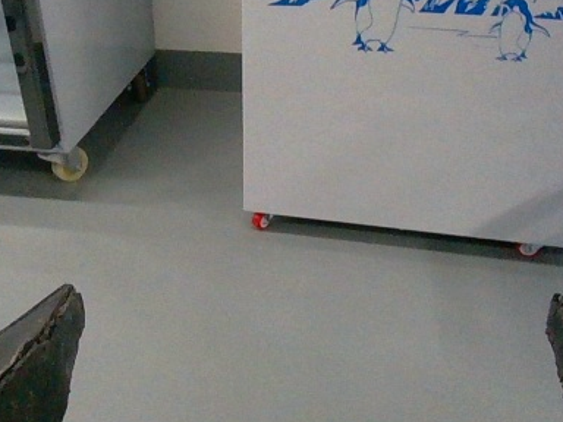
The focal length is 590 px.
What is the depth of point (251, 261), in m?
0.888
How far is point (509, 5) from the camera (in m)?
0.678
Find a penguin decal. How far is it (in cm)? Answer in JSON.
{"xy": [515, 30], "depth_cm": 69.1}
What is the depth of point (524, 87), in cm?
72.5
